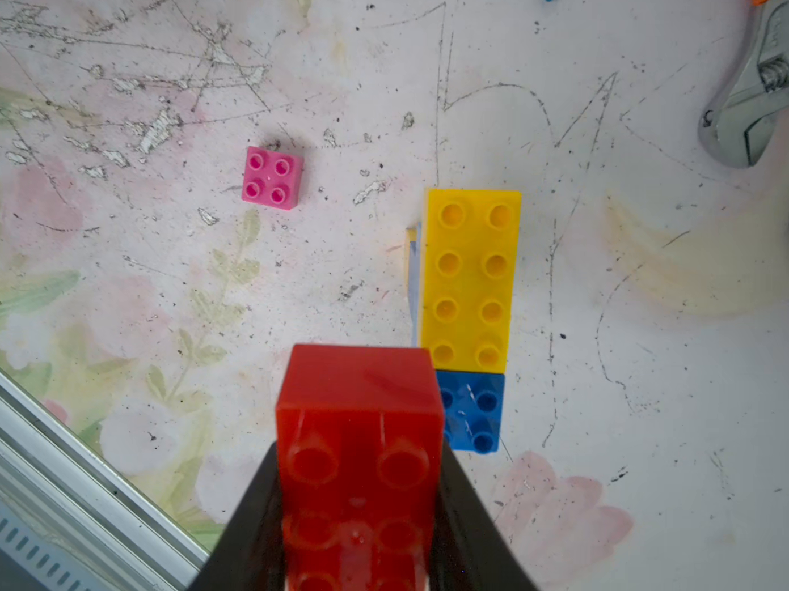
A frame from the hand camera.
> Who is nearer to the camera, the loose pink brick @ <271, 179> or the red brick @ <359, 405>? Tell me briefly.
The red brick, by the look of it.
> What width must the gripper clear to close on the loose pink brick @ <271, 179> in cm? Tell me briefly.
Roughly 3.5 centimetres.
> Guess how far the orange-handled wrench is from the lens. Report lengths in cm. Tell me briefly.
20.9 centimetres, roughly.
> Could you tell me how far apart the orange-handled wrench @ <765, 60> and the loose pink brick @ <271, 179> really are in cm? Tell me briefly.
It comes to 28.4 centimetres.
